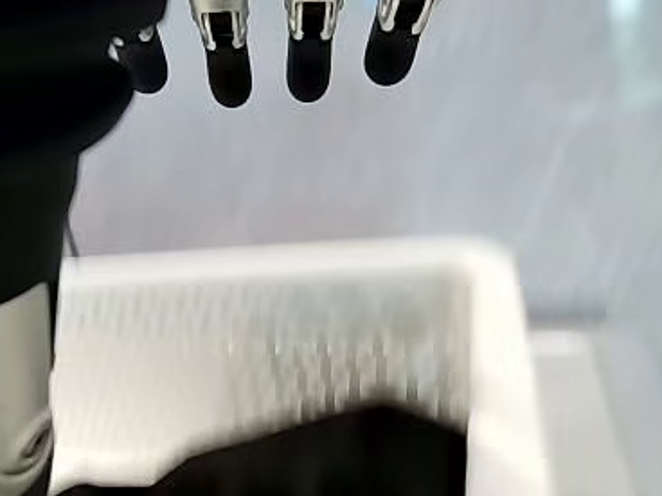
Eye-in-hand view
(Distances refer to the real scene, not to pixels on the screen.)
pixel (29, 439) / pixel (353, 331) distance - 28cm
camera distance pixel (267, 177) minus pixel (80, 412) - 13cm
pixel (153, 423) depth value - 40cm
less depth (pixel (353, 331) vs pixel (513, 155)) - pixel (353, 331)
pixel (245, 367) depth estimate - 37cm
